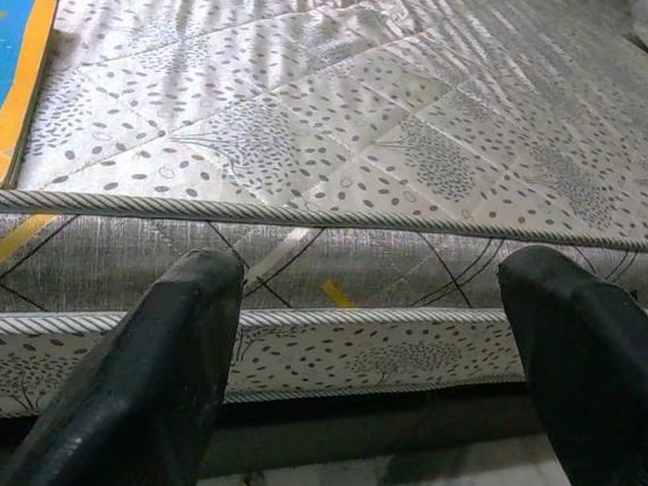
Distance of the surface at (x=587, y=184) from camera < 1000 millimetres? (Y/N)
Y

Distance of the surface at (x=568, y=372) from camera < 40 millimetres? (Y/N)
N

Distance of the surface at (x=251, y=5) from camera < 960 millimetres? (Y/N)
Y

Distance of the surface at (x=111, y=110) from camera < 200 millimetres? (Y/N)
N

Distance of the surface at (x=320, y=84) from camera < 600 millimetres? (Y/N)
Y

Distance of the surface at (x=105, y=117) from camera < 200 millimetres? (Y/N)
N

